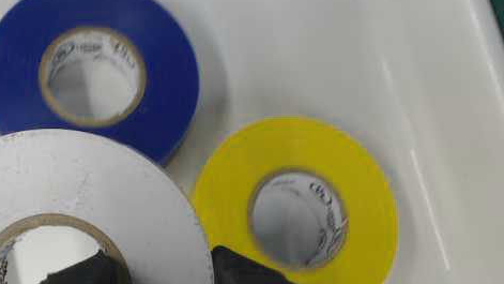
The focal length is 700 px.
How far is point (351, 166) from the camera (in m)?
0.24
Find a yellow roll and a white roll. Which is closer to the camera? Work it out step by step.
Yellow roll: at (275, 147), depth: about 24.3 cm
White roll: at (79, 175), depth: about 13.9 cm
Compare the depths: 13.9 < 24.3
Answer: white roll
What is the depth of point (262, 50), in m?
0.27
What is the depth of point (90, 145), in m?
0.14
